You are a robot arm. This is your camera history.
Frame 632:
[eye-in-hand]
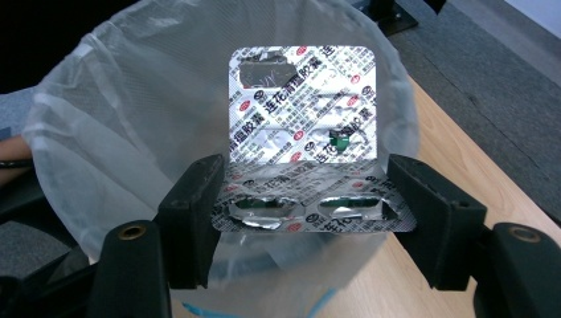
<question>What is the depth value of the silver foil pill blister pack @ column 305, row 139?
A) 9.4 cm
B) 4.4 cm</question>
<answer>A</answer>
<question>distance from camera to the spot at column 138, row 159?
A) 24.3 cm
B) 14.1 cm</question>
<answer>A</answer>
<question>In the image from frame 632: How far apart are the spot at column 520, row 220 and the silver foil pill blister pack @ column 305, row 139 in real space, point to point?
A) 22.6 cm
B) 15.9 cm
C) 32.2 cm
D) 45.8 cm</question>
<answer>D</answer>
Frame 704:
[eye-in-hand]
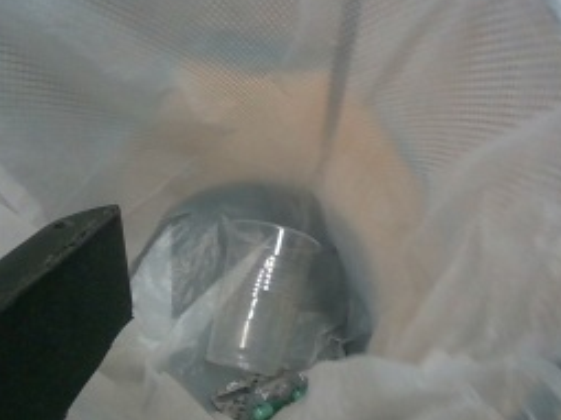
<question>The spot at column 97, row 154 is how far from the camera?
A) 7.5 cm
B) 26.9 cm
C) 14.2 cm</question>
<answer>B</answer>
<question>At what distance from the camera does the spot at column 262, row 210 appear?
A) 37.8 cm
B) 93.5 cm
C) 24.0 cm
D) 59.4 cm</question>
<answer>A</answer>
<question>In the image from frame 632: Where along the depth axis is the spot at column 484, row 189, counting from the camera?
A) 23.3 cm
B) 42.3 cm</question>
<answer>B</answer>
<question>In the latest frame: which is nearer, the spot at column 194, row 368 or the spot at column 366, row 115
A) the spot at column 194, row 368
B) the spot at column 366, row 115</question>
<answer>B</answer>
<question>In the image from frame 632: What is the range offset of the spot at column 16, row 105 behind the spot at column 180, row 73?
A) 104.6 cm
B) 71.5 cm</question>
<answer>A</answer>
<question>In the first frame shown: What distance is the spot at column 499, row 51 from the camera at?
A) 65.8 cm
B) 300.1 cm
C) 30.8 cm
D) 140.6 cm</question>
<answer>D</answer>
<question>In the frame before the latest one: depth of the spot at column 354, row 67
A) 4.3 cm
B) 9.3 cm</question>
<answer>B</answer>
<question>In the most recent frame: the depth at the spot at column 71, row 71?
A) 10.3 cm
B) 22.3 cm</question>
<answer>B</answer>
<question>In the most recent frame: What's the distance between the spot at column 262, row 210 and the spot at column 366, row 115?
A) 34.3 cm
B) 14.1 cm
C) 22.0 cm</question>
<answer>B</answer>
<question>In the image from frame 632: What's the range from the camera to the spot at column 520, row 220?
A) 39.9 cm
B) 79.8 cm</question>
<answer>A</answer>
